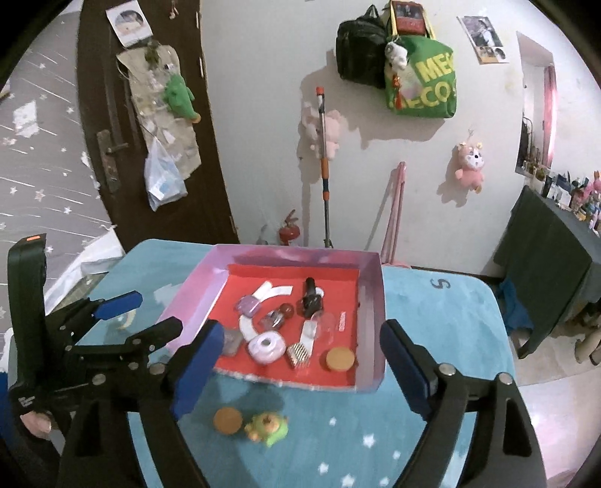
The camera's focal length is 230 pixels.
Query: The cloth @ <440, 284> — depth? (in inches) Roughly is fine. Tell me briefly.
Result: The range from the camera to the cloth @ <440, 284> is 15 inches.
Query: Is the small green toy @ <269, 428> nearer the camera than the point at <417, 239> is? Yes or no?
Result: yes
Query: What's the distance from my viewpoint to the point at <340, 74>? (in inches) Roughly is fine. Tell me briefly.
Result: In camera coordinates, the point at <340, 74> has a depth of 31 inches.
